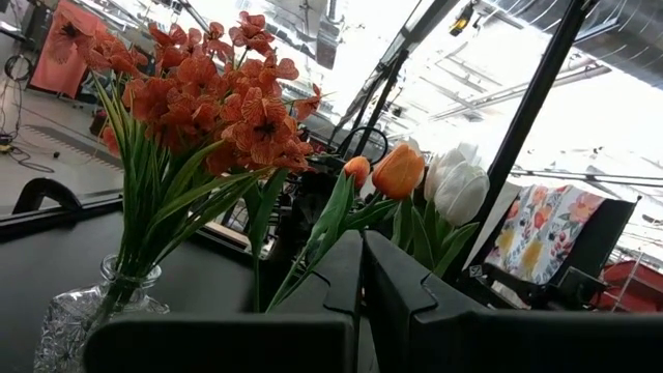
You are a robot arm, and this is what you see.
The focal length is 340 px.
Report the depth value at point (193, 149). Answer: 0.242 m
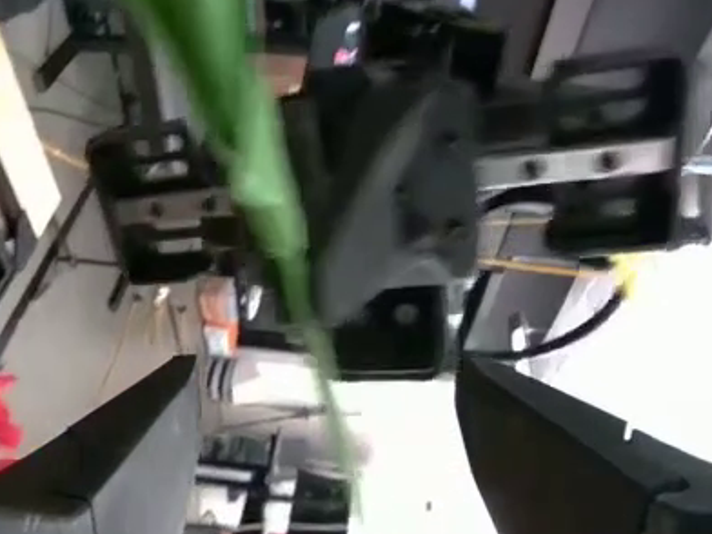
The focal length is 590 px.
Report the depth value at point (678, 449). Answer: 0.074 m
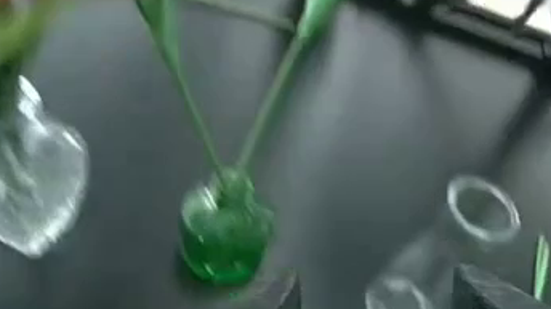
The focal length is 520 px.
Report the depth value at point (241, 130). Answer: 0.510 m
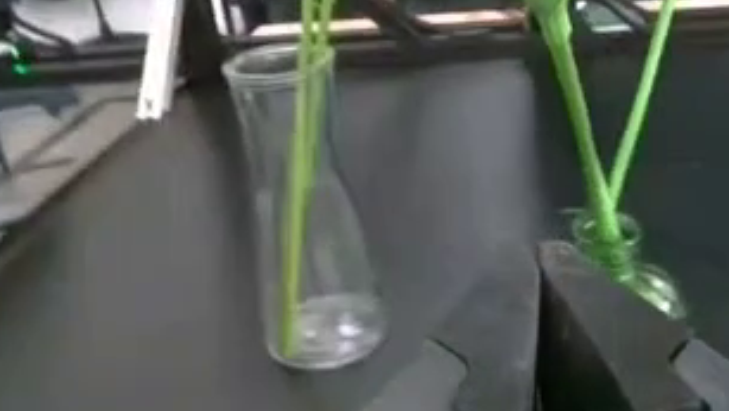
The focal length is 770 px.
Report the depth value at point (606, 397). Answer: 0.068 m
